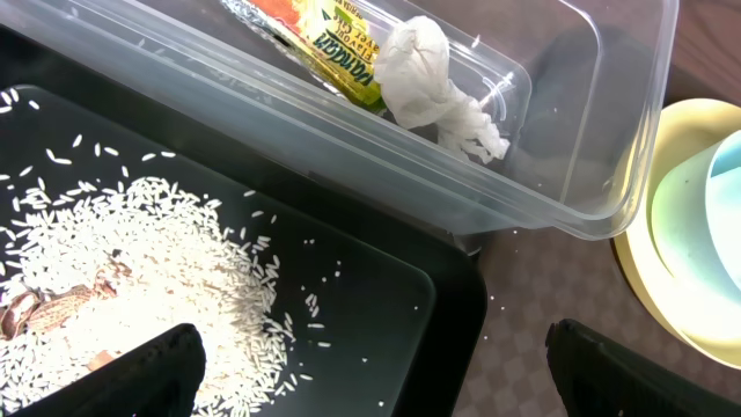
Tell me whether the snack wrapper at (x=315, y=29) is left or right of the end effector. Left
From the tips of the fingers, how far is it to the black tray at (x=405, y=271), in centimetres? About 12.2 centimetres
Left or right: which way must the jaws travel to line up with the white tissue at (x=425, y=100)? Right
Report the depth value at the snack wrapper at (x=315, y=29). (in centimetres) About 21.6 centimetres
Need depth of the white tissue at (x=425, y=100) from the camera. (in centimetres) About 18.6 centimetres
For the tool to point directly at the snack wrapper at (x=315, y=29), does it move up or down in the camera picture? Up
